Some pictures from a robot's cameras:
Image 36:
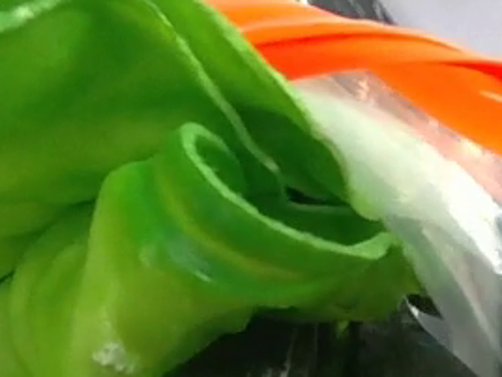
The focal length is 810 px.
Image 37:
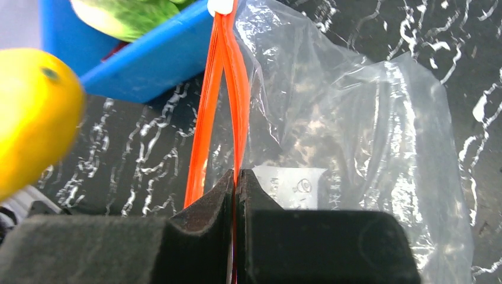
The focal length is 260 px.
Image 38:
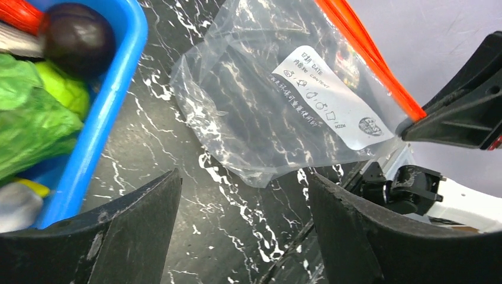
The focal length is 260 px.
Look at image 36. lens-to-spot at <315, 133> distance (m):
0.082
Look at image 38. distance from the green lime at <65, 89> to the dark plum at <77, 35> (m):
0.054
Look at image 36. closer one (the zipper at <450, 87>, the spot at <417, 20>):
zipper at <450, 87>
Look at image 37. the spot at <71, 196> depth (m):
0.453
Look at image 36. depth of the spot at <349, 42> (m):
0.088
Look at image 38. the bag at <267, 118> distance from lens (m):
0.337
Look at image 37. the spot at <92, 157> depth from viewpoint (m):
0.449
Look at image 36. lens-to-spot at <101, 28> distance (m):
0.084
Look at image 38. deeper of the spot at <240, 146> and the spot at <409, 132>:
spot at <240, 146>
